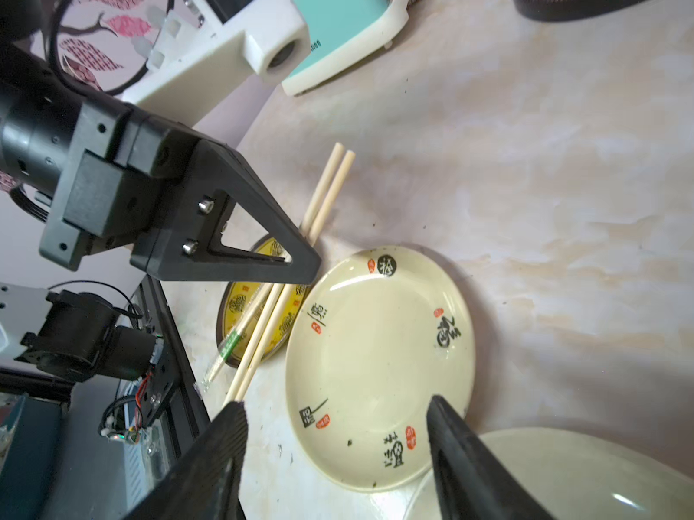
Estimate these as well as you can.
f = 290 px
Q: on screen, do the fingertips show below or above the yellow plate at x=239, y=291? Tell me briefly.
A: In the camera image, the fingertips are below the yellow plate at x=239, y=291.
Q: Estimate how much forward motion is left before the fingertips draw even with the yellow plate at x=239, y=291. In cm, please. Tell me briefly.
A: 24.4 centimeters from the fingertips.
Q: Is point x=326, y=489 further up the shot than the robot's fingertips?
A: No.
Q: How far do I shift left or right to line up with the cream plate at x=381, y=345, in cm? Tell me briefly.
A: 3.3 centimeters to the right, approximately.
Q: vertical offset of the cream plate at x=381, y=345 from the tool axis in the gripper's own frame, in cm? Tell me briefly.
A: It's 6.6 centimeters down in the gripper's frame.
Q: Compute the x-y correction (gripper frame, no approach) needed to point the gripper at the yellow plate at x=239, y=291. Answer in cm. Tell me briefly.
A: Move 12.3 centimeters to the left and 12.0 centimeters down.
